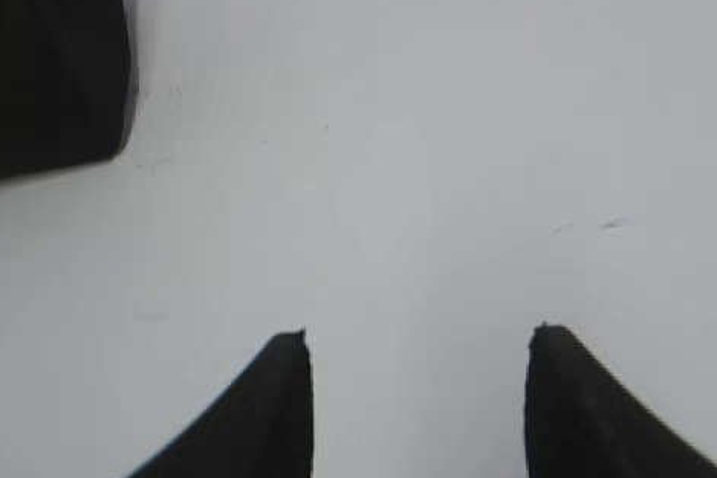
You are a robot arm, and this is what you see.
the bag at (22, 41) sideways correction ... 17.7 centimeters left.
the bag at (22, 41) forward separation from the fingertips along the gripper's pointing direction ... 25.5 centimeters.
